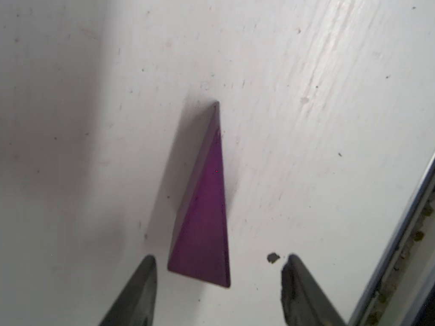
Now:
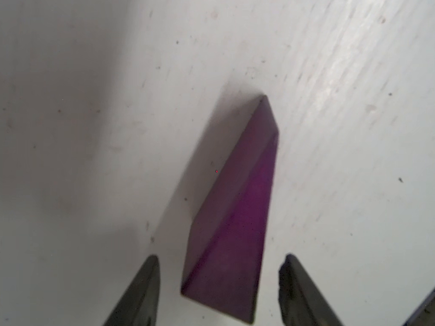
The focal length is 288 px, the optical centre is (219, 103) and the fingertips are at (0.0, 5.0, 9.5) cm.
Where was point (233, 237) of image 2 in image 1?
[200, 214]
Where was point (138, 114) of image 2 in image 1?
[119, 131]
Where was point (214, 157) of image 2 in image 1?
[186, 158]
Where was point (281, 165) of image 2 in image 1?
[241, 156]
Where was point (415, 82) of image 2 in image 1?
[334, 75]
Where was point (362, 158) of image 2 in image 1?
[306, 141]
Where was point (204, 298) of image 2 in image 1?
[186, 271]
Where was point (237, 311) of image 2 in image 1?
[214, 277]
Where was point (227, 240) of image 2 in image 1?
[196, 218]
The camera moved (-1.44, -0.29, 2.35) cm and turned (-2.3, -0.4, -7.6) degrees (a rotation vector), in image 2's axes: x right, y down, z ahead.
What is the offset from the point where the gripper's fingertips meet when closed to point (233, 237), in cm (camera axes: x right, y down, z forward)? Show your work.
Match in image 1: (200, 214)
Lens distortion: small
Corrected for the turn = (200, 214) rotated by (2.3, 0.4, 7.6) degrees = (189, 198)
Disparity in x = 189 − 233 = -44 px
Pixels from centre = 189 − 219 = -30 px
Depth = (focal length × move right − pixels from centre × move ahead) ÷ disparity = (288 × (-1.44) − (-30) × 2.35) ÷ (-44) = (-414.72 − (-70.5)) ÷ (-44) = -344.22 ÷ (-44) = 7.8 cm
Right of the camera ≈ 0.4 cm
Down from the camera ≈ 3.4 cm
Offset = (right, down, depth) − fingertips = (0.4, 3.4, 7.8) − (0.0, 5.0, 9.5) = (0.4, -1.6, -1.7) cm
Would the fingertips close on that exact spot? no
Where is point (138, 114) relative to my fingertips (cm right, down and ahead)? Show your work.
Match in image 1: (119, 131)
Lens distortion: small
Corrected for the turn = (119, 131) rotated by (2.3, 0.4, 7.6) degrees = (119, 106)
Disparity in x = 119 − 138 = -19 px
Pixels from centre = 119 − 219 = -100 px
Depth = (focal length × move right − pixels from centre × move ahead) ÷ disparity = (288 × (-1.44) − (-100) × 2.35) ÷ (-19) = (-414.72 − (-235)) ÷ (-19) = -179.72 ÷ (-19) = 9.5 cm
Right of the camera = (x − centre x) × depth ÷ focal length = (138 − 219) × 9.5 ÷ 288 = -2.7 cm
Down from the camera = (y − centre y) × depth ÷ focal length = (114 − 103) × 9.5 ÷ 288 = 0.4 cm
Offset = (right, down, depth) − fingertips = (-2.7, 0.4, 9.5) − (0.0, 5.0, 9.5) = (-2.7, -4.6, 0.0) cm
Would the fingertips close on that exact spot? no
